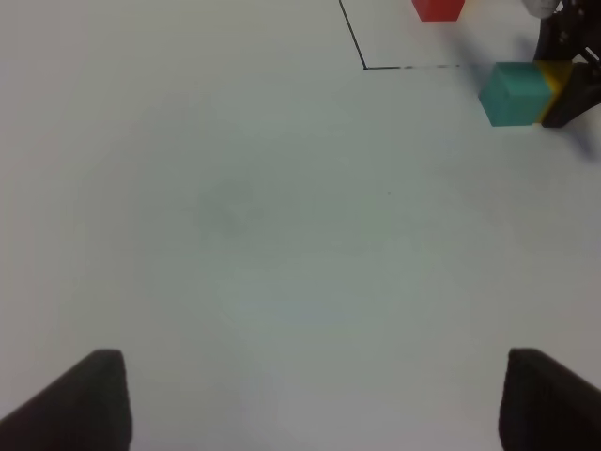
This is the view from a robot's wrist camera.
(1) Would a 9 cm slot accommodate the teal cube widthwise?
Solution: Yes
